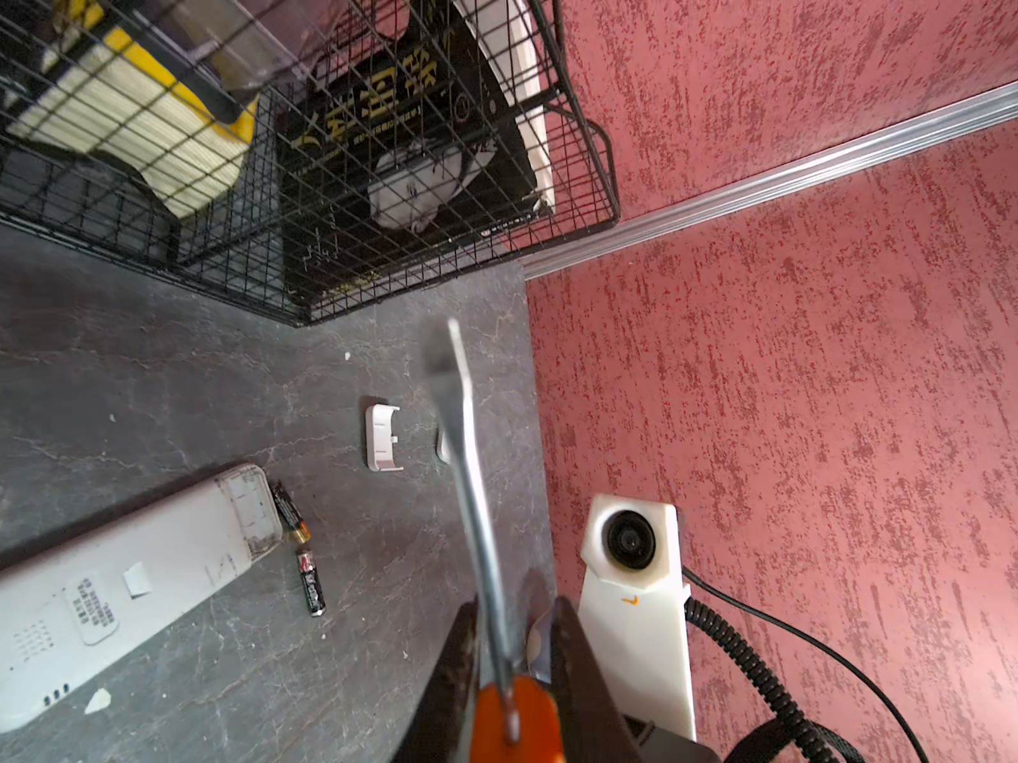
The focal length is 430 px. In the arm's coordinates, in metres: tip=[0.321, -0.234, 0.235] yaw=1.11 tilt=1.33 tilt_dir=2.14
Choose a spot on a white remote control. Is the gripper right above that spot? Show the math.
White remote control: pixel (100, 589)
Going straight down, the gripper lands at: (39, 637)
Gap right in the picture ≈ 0.014 m
Gap up in the picture ≈ 0.017 m
Picture right, in the arm's axes = (cos(yaw), sin(yaw)) = (cos(1.11), sin(1.11)) = (0.445, 0.896)
Picture up, in the arm's axes = (-sin(yaw), cos(yaw)) = (-0.896, 0.445)
Move = gap right × picture right + gap up × picture up = 0.014 × (0.445, 0.896) + 0.017 × (-0.896, 0.445) = (-0.009, 0.020) m
Target = tip + move = (0.321, -0.234) + (-0.009, 0.020) = (0.312, -0.214) m
Distance to move = √((-0.009)² + 0.020²) = 0.022 m
Lined up (within 0.02 m)? 0.022 ≥ 0.02, so no
